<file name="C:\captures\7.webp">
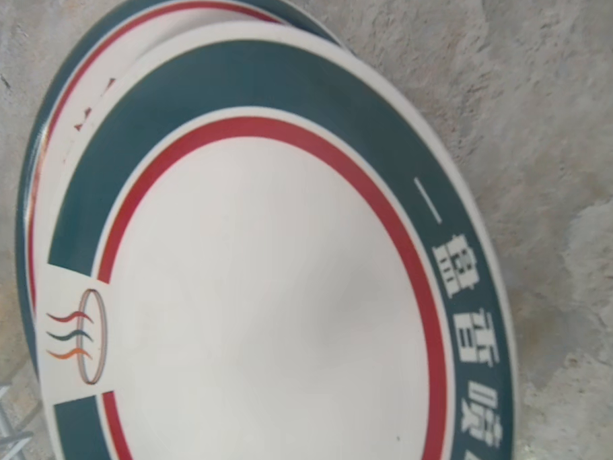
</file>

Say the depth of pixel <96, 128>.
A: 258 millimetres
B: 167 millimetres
B
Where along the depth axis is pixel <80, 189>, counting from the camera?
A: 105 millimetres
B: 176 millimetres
B
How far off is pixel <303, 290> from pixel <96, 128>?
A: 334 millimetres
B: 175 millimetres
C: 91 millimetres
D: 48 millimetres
C
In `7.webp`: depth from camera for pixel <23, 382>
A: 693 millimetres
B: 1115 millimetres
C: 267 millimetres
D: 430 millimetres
C
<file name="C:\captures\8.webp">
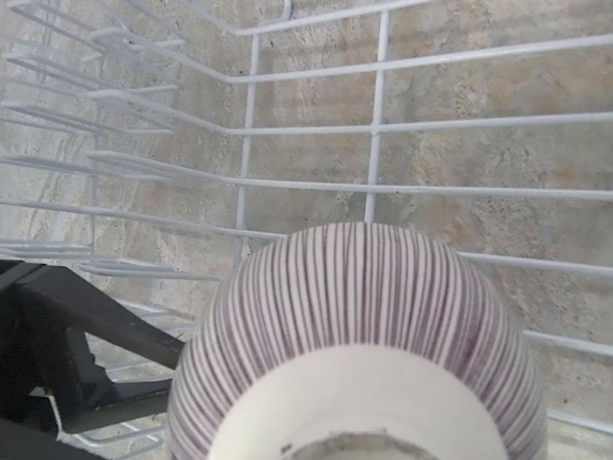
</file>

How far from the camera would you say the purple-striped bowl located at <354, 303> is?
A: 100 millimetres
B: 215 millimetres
A
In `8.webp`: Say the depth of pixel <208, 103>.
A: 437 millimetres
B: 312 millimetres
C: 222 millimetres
B
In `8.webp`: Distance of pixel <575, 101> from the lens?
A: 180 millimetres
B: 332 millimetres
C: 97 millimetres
A
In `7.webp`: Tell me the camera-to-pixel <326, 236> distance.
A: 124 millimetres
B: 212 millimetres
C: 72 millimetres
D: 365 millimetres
A
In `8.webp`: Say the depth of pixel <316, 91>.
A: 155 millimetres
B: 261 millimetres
B
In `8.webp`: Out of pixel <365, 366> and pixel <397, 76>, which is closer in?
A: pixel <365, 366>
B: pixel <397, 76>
A
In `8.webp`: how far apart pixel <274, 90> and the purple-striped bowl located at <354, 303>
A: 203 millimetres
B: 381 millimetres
A
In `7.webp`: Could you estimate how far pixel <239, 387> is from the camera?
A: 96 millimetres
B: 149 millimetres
B
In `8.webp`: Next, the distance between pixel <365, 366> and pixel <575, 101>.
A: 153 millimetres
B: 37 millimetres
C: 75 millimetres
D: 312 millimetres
A
